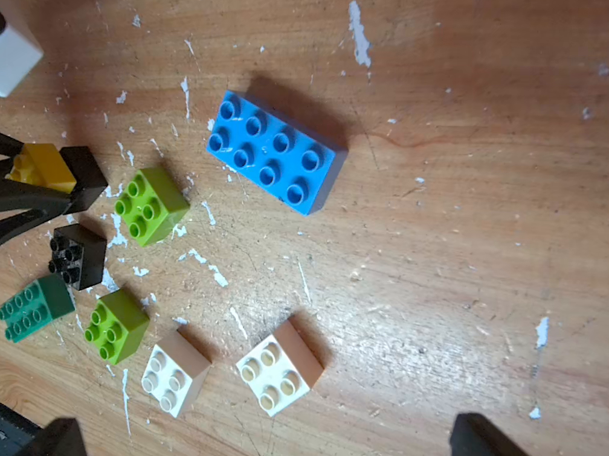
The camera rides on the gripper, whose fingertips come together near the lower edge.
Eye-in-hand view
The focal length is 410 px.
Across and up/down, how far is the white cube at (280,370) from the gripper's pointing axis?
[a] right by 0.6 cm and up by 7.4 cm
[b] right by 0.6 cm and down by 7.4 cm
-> b
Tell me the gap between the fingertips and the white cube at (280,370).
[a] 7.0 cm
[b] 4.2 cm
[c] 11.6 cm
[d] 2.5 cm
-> c
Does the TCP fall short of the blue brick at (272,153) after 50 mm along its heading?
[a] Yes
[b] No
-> a
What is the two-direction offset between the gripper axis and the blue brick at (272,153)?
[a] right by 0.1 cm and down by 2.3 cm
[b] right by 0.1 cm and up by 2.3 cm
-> b
